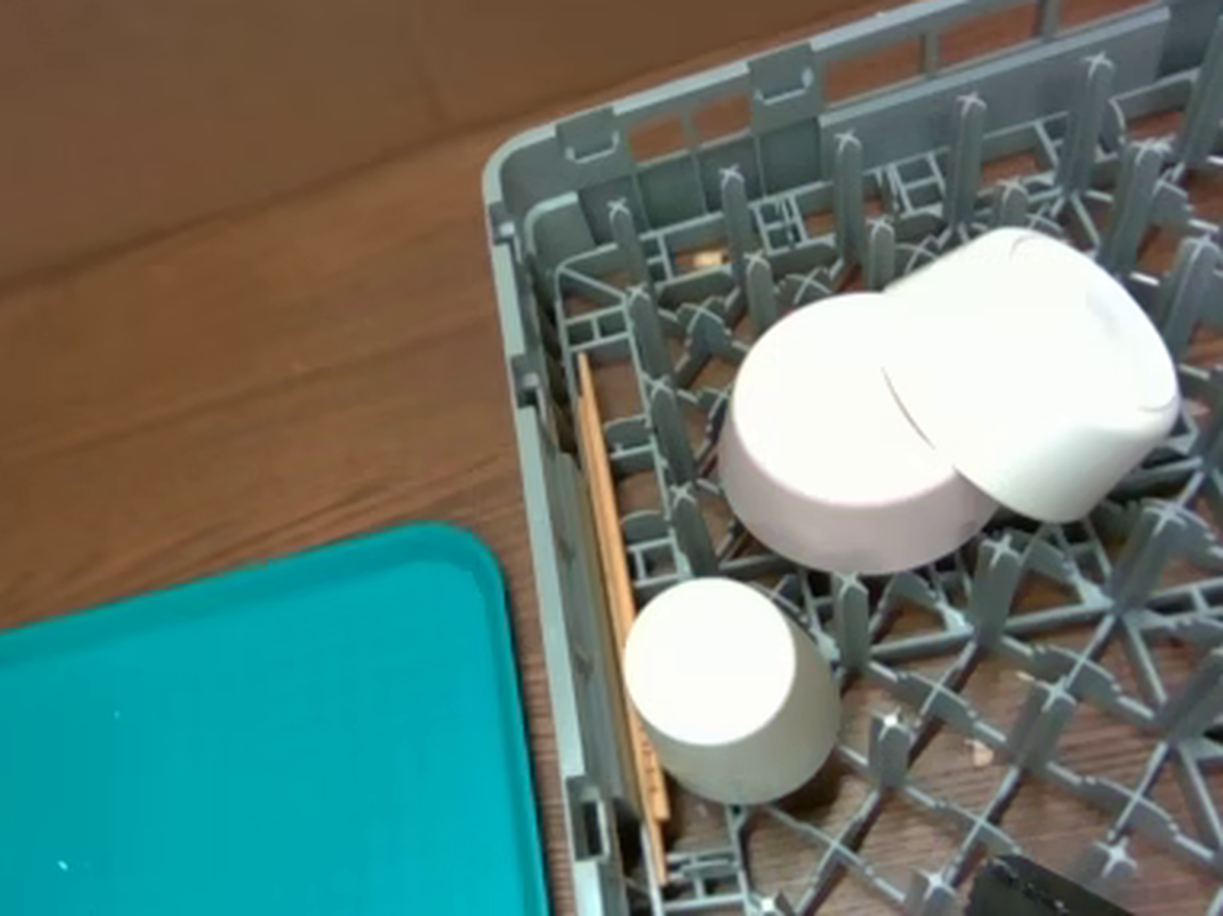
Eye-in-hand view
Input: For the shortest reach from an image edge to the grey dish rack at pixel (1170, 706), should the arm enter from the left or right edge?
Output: right
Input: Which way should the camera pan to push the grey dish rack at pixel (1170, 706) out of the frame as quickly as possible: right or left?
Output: left
